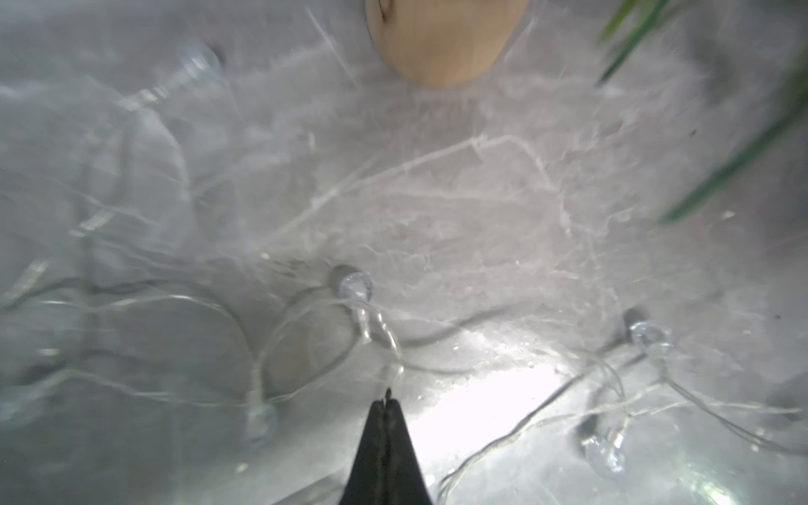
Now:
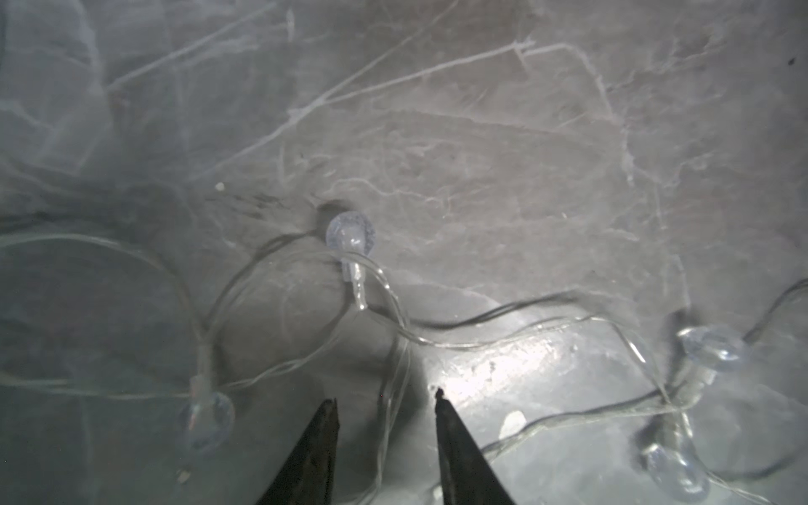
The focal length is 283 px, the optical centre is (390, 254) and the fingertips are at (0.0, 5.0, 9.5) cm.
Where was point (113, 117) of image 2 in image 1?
[195, 213]
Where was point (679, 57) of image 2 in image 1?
[600, 137]
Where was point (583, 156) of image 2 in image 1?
[529, 217]
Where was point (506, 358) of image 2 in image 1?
[478, 374]
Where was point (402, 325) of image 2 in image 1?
[396, 351]
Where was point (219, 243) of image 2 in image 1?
[265, 296]
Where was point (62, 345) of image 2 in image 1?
[160, 371]
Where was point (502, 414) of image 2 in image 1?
[478, 417]
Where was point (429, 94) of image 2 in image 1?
[410, 181]
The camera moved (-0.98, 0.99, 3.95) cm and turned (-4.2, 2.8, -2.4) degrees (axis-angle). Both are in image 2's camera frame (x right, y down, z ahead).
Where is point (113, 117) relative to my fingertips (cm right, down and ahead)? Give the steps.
In image 1: (195, 213)
Lens distortion: small
Corrected for the turn = (195, 213) rotated by (4.2, -2.8, 2.4) degrees = (173, 181)
Parallax in y = 181 - 117 = 64 px
Pixels from centre = 181 - 254 = -73 px
Depth = (focal length * move down - pixels from centre * move ahead) / parallax = (283 * 0.99 - (-73) * 3.95) / 64 = (280.17 - (-288.35)) / 64 = 568.52 / 64 = 8.9 cm
Right of the camera: about -8.7 cm
Down from the camera: about -4.1 cm
From the fingertips = (right, down, depth) - fingertips = (-8.7, -4.1, 8.9) - (0.0, 5.0, 9.5) = (-8.7, -9.1, -0.6) cm
Would the fingertips close on that exact spot? no
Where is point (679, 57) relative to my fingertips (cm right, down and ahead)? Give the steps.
In image 1: (600, 137)
Lens distortion: small
Corrected for the turn = (600, 137) rotated by (4.2, -2.8, 2.4) degrees = (591, 125)
Parallax in x = 591 - 679 = -88 px
Pixels from centre = 591 - 390 = 201 px
Depth = (focal length * move right - pixels from centre * move ahead) / parallax = (283 * (-0.98) - 201 * 3.95) / (-88) = (-277.34 - 793.95) / (-88) = -1071.29 / (-88) = 12.2 cm
Right of the camera: about 12.5 cm
Down from the camera: about -8.0 cm
From the fingertips = (right, down, depth) - fingertips = (12.5, -8.0, 12.2) - (0.0, 5.0, 9.5) = (12.5, -13.0, 2.7) cm
Would the fingertips close on that exact spot? no
